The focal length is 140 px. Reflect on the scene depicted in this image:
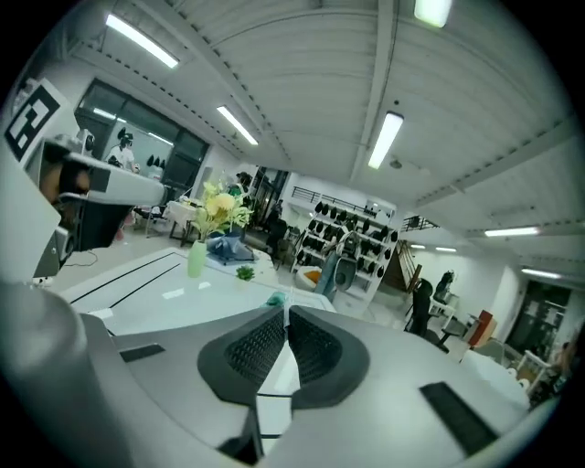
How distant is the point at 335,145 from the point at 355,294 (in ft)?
10.884

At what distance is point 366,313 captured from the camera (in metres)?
2.291

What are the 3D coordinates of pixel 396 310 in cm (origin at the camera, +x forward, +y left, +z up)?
(277.7, -277.7, -185.2)

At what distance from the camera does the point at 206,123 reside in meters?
2.671

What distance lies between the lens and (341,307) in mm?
2233

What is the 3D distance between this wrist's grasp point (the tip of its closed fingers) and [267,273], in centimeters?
98.5

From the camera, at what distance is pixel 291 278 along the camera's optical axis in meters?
2.928

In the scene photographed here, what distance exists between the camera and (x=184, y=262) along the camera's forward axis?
465 mm

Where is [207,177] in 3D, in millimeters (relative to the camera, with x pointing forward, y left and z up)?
(3330, 2225, 1683)

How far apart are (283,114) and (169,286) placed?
2884 millimetres

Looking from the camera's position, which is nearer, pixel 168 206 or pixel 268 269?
pixel 268 269

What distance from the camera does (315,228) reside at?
122.36 inches

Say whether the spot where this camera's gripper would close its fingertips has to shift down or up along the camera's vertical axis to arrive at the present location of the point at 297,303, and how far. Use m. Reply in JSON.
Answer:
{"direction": "down", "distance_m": 0.205}

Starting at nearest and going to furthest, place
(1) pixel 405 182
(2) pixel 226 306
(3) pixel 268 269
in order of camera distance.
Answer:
(2) pixel 226 306 < (3) pixel 268 269 < (1) pixel 405 182

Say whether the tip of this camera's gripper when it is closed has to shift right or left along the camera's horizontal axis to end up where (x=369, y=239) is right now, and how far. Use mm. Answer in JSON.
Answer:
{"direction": "right", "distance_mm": 1771}

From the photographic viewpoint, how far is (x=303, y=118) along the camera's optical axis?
1.933 metres

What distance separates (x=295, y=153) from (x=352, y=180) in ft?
5.295

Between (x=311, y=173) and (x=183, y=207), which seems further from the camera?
(x=311, y=173)

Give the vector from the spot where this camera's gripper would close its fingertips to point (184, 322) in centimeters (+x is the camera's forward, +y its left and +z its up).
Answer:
(13.3, 22.9, -13.7)

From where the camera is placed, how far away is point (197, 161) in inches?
130.75

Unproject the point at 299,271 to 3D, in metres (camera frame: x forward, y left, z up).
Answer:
(2.715, -0.221, -0.674)

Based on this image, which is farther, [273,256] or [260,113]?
[273,256]

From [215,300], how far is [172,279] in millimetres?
158

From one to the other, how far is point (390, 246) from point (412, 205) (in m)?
1.432

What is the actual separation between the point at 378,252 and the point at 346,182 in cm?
201.4

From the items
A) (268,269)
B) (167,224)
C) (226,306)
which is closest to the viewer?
(226,306)

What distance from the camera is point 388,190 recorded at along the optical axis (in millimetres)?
3038
